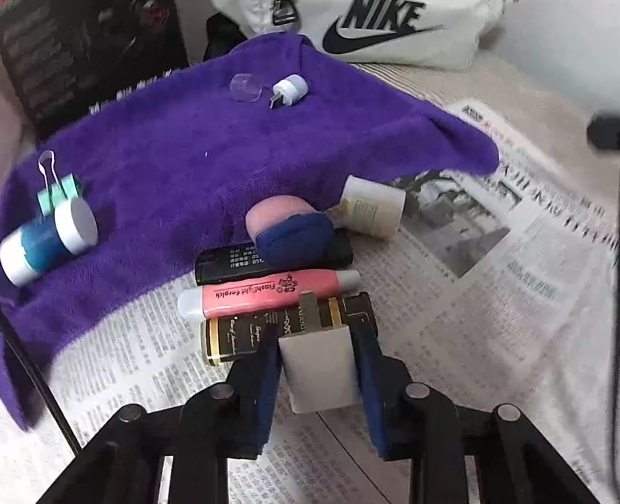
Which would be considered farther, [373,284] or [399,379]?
[373,284]

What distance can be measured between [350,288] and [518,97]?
1.168 feet

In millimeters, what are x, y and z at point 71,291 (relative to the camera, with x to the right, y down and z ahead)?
(-117, 19, 117)

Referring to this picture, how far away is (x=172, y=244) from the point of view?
0.449 feet

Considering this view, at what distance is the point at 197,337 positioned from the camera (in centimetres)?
14.1

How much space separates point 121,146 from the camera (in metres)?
0.234

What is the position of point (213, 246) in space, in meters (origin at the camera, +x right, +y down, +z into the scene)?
(-0.050, -0.003, 0.154)

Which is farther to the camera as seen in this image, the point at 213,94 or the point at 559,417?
the point at 213,94

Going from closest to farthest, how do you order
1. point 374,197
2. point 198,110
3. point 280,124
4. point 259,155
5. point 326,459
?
point 326,459 < point 374,197 < point 259,155 < point 280,124 < point 198,110

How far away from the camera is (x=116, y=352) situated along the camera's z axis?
0.135m

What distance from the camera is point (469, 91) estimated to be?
0.283 metres

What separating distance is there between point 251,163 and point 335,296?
0.377 ft

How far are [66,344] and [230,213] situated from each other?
127 mm

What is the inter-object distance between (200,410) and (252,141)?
0.195m

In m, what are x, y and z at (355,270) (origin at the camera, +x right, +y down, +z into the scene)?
(0.022, 0.009, 0.149)

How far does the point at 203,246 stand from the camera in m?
0.150

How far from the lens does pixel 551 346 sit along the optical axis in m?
0.118

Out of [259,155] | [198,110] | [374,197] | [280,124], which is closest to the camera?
[374,197]

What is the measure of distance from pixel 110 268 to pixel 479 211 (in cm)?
21.5

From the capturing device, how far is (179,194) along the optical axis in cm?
19.0

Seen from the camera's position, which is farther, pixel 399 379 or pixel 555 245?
pixel 555 245

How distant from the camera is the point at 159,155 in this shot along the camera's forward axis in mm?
219

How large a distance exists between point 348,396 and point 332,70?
25.7 centimetres
